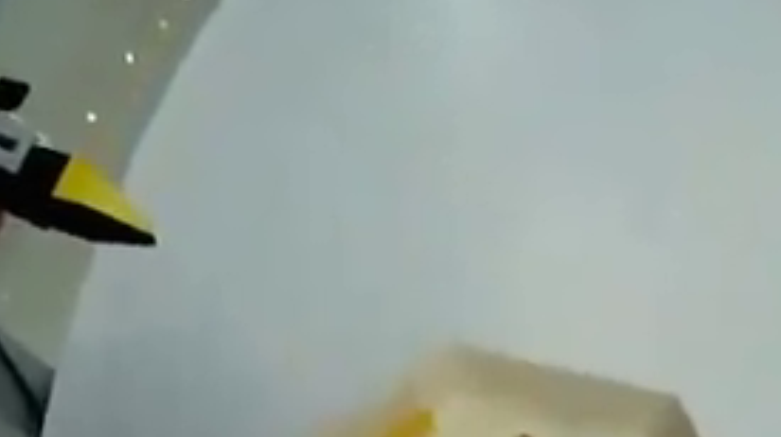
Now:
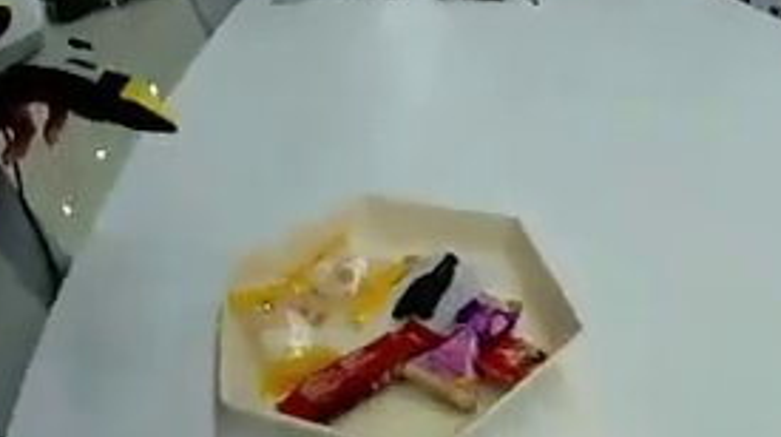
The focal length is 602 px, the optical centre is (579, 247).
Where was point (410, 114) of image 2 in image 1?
[491, 133]
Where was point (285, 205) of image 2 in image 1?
[330, 303]
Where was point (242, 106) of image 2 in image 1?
[265, 103]
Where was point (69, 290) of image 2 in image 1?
[53, 433]
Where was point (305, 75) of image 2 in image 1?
[347, 52]
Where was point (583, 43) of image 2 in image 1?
[690, 18]
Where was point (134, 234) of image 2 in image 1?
[127, 339]
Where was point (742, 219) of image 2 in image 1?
out of view
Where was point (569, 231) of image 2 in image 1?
[724, 368]
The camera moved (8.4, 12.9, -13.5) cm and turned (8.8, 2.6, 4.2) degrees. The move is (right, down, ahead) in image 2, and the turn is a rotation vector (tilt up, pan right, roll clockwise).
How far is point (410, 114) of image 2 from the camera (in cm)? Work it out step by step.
In image 1: (491, 133)
Lens distortion: too large to triangulate
Estimated depth ≈ 61.3 cm
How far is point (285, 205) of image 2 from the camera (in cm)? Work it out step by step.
In image 1: (330, 303)
Lens distortion: too large to triangulate
Estimated depth ≈ 45.3 cm
